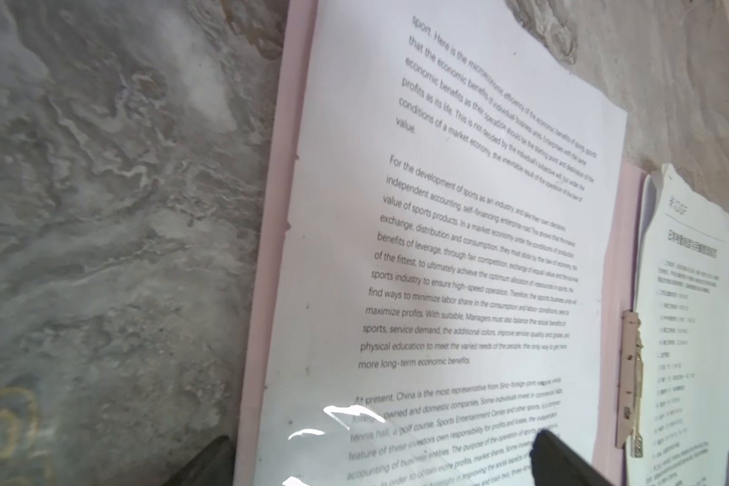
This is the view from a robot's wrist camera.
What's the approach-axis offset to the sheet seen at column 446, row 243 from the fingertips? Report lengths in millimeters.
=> 63 mm
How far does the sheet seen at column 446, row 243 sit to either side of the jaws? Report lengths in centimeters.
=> right: 2.9 cm
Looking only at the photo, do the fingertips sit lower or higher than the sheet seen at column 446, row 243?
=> lower
